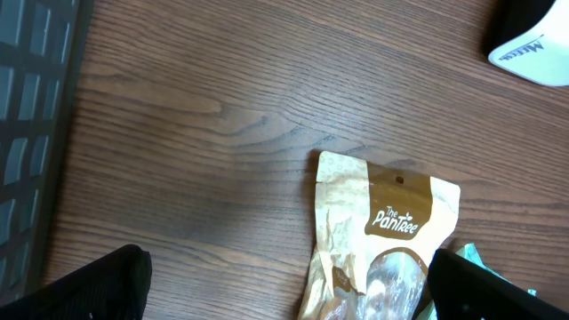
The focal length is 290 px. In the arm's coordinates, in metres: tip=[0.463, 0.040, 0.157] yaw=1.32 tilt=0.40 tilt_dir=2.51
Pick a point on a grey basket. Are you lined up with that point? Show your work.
Grey basket: pixel (44, 25)
Spot straight below the gripper: (256, 183)
Error right in the image ≈ -0.120 m
Error up in the image ≈ 0.102 m
Image right, in the arm's axes = (cos(yaw), sin(yaw)) = (cos(1.32), sin(1.32)) = (0.248, 0.969)
Image up, in the arm's axes = (-sin(yaw), cos(yaw)) = (-0.969, 0.248)
Move = error right × image right + error up × image up = -0.120 × (0.248, 0.969) + 0.102 × (-0.969, 0.248) = (-0.129, -0.091) m
New position = tip + move = (0.463, 0.040) + (-0.129, -0.091) = (0.334, -0.051) m
Distance to move = √((-0.129)² + (-0.091)²) = 0.158 m
Lined up (within 0.02 m)? 0.158 ≥ 0.02, so no
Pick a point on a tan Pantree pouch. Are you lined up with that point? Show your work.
Tan Pantree pouch: pixel (388, 208)
Spot straight below the gripper: (256, 183)
Error right in the image ≈ 0.105 m
Error up in the image ≈ -0.016 m
Image right, in the arm's axes = (cos(yaw), sin(yaw)) = (cos(1.32), sin(1.32)) = (0.248, 0.969)
Image up, in the arm's axes = (-sin(yaw), cos(yaw)) = (-0.969, 0.248)
Move = error right × image right + error up × image up = 0.105 × (0.248, 0.969) + (-0.016) × (-0.969, 0.248) = (0.042, 0.098) m
New position = tip + move = (0.463, 0.040) + (0.042, 0.098) = (0.505, 0.138) m
Distance to move = √(0.042² + 0.098²) = 0.107 m
Lined up (within 0.02 m)? 0.107 ≥ 0.02, so no
